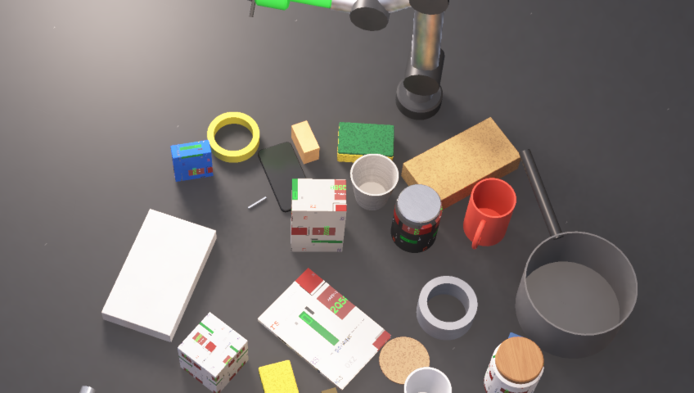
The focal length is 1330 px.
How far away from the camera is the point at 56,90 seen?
2.60 m

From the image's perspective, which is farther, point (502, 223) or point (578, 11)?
point (578, 11)

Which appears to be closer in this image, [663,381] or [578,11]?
[663,381]

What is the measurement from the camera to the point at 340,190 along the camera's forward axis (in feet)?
7.67

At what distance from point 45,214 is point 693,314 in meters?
1.21

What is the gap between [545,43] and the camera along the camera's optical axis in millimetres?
2710

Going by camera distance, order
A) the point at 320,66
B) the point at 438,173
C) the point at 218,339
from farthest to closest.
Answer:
1. the point at 320,66
2. the point at 438,173
3. the point at 218,339

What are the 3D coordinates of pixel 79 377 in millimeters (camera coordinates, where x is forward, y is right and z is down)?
(2320, -465, 314)

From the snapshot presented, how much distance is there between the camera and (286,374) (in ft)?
7.60

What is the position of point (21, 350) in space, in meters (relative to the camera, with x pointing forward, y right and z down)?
(2.338, -0.571, 0.271)

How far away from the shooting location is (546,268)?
2.46 meters

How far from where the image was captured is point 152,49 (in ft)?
8.71

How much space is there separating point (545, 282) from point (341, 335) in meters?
0.39

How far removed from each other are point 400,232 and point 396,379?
26.7 centimetres

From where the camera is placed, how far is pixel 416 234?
2.40 metres

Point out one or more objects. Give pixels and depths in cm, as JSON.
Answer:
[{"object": "block", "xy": [305, 142], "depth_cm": 252.0}, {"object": "coaster", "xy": [403, 359], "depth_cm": 236.2}]

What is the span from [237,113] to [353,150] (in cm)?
23.7

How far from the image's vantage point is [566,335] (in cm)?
229.4
